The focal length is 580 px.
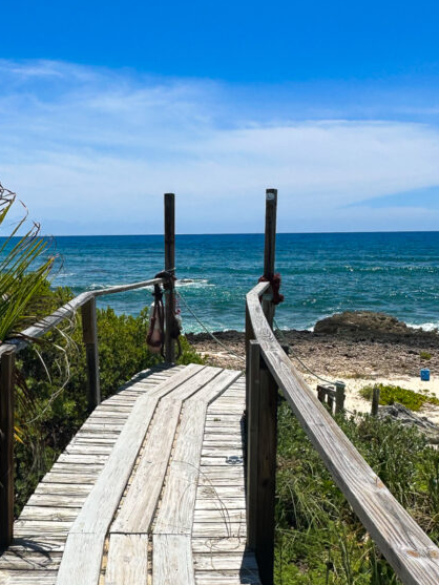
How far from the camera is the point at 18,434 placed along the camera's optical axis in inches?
136

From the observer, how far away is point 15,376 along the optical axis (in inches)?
125

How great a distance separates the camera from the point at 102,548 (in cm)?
311

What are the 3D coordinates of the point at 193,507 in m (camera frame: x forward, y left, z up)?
(3.70, 0.17, -1.36)

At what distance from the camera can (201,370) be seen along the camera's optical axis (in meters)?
7.86

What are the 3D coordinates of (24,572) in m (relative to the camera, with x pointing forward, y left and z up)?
(2.89, 0.99, -1.42)

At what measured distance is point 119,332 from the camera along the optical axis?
783 cm

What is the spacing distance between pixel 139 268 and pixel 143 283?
48806 millimetres

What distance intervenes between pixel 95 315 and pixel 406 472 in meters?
3.15

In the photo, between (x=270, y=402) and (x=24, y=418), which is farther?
(x=24, y=418)

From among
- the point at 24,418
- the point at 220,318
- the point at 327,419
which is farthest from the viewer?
the point at 220,318

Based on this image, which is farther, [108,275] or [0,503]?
[108,275]

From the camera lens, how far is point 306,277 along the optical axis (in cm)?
5012

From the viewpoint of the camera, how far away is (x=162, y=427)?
5.20 meters

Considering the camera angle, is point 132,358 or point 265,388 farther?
point 132,358

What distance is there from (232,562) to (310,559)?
23.5 inches

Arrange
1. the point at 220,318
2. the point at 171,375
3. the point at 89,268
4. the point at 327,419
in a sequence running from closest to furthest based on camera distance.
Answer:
1. the point at 327,419
2. the point at 171,375
3. the point at 220,318
4. the point at 89,268

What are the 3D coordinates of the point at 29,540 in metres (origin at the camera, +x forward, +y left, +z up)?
(3.19, 1.06, -1.39)

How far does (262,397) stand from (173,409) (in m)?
2.96

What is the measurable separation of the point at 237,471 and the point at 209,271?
170 ft

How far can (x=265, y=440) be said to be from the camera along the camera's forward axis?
2948 mm

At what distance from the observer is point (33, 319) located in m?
3.66

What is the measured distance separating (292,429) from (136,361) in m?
2.86
